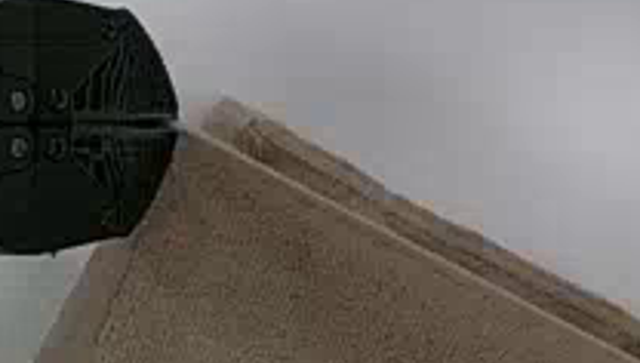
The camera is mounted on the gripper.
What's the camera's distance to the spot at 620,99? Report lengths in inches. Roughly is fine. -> It's 13 inches away.
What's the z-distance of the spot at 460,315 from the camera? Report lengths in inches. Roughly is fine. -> The camera is 11 inches from the spot at 460,315.
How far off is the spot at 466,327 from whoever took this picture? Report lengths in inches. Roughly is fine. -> About 11 inches from the camera.
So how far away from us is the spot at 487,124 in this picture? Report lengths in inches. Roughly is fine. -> 12 inches, roughly.
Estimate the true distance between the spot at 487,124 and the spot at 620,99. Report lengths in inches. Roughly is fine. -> Roughly 3 inches.
